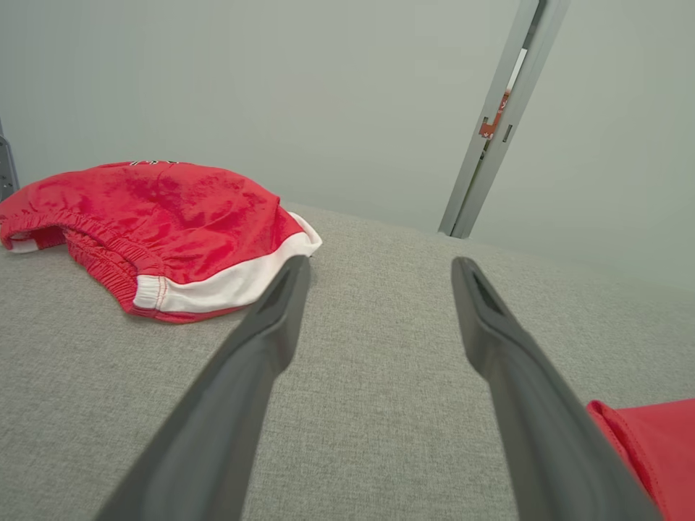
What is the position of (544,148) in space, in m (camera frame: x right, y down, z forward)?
(0.403, -0.230, 0.688)

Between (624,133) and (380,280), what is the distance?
26.40 inches

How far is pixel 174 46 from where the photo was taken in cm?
64.6

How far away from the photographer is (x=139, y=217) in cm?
34.1

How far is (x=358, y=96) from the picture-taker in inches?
26.23

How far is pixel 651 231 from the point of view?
0.758m

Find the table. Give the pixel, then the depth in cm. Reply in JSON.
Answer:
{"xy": [379, 367], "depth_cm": 25.5}

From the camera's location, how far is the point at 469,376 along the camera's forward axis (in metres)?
0.261

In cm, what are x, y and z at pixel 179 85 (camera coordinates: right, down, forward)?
(-32.4, -33.8, 68.1)

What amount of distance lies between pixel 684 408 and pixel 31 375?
0.444m

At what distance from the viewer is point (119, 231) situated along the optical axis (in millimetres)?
313

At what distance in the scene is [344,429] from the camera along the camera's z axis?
0.702ft

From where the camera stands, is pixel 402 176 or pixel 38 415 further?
pixel 402 176

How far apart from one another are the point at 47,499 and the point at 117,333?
0.100 m

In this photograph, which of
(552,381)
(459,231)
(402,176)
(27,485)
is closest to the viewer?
(552,381)

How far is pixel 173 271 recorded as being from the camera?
25.7 cm

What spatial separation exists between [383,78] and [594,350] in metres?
0.566

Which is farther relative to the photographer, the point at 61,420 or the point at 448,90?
the point at 448,90
